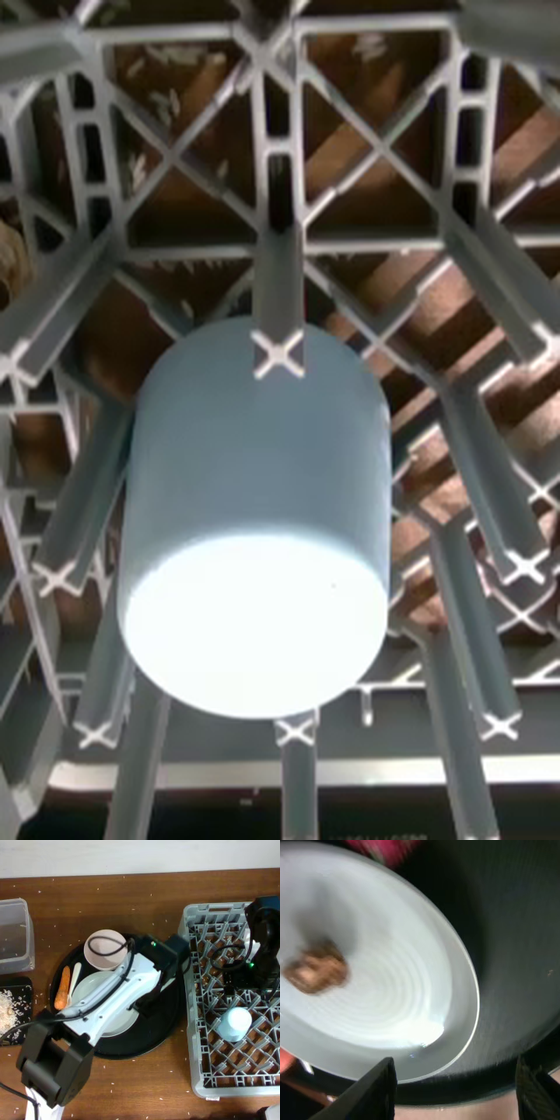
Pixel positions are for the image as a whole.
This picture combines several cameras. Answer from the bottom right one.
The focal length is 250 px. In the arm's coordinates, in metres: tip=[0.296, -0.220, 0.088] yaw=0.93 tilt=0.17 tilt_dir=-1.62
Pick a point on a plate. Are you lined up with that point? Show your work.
Plate: at (388, 1004)
Going straight down, the gripper lands at: (475, 961)
Offset right in the image ≈ -0.068 m
Offset up in the image ≈ -0.044 m
Image right, in the arm's axes = (cos(yaw), sin(yaw)) = (cos(0.93), sin(0.93)) = (0.598, 0.802)
Image up, in the arm's axes = (-sin(yaw), cos(yaw)) = (-0.802, 0.598)
Move = offset right × image right + offset up × image up = -0.068 × (0.598, 0.802) + (-0.044) × (-0.802, 0.598) = (-0.005, -0.081) m
New position = tip + move = (0.296, -0.220) + (-0.005, -0.081) = (0.291, -0.301) m
Length of the move = √((-0.005)² + (-0.081)²) = 0.081 m
Lined up (within 0.02 m)? 0.081 ≥ 0.02, so no
